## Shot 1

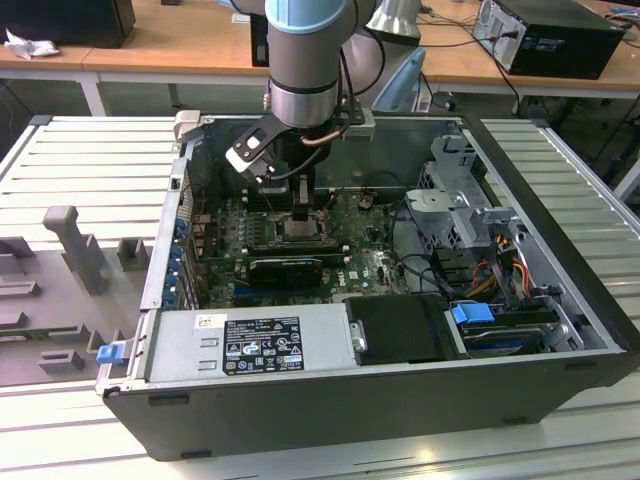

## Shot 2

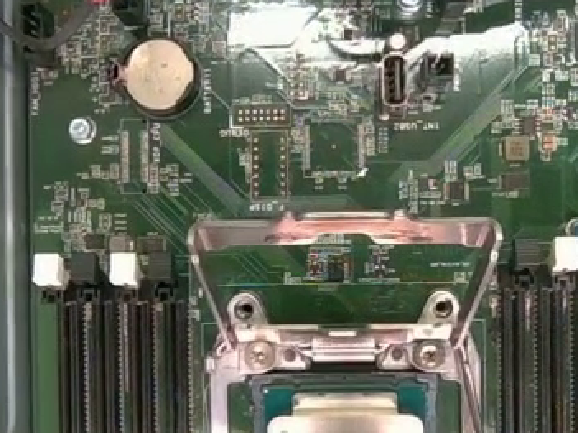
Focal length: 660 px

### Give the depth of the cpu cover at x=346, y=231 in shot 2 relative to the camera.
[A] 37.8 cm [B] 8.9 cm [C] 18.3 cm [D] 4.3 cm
C

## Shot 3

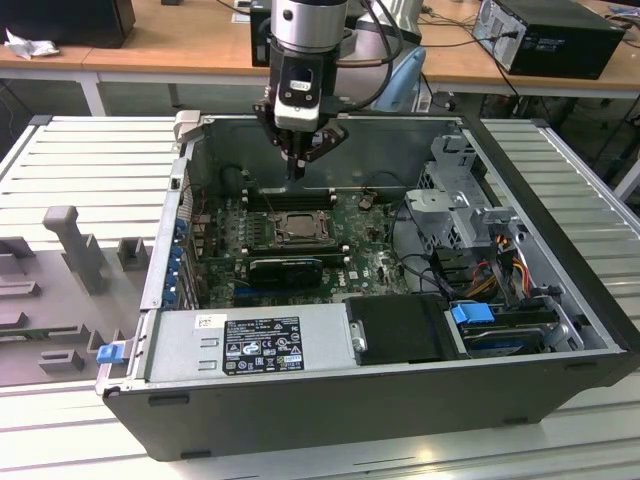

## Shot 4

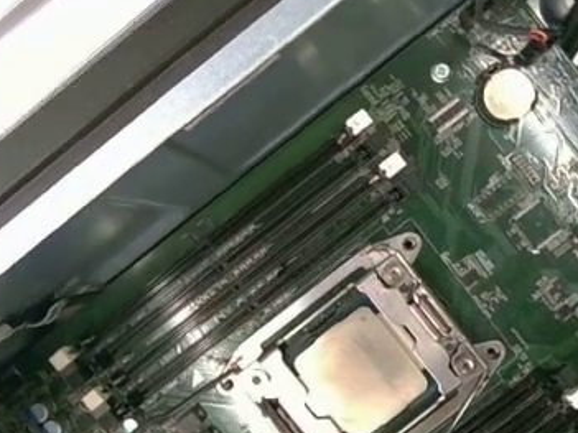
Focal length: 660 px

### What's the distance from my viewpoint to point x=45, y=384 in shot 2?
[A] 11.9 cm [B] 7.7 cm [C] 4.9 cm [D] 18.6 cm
D

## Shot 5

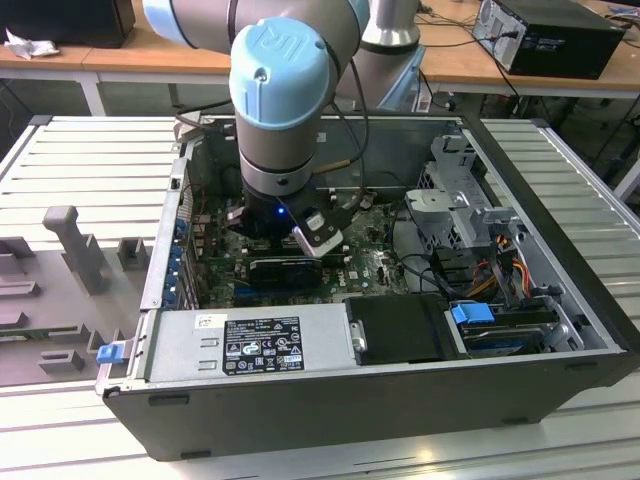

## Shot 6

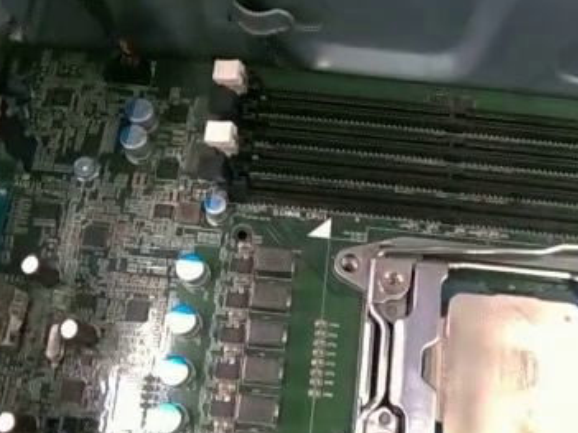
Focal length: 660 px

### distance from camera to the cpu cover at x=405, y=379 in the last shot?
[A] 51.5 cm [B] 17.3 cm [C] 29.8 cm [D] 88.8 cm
B

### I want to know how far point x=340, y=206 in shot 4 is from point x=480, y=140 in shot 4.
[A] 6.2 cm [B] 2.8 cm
A

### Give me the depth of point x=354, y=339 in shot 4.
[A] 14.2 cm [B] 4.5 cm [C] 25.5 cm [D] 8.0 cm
C

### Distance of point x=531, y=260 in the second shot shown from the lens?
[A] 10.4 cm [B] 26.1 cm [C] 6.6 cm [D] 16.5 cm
D

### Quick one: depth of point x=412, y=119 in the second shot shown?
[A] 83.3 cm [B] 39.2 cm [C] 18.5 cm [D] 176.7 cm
C

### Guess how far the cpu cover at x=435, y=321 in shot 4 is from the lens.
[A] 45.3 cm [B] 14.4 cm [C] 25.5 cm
C

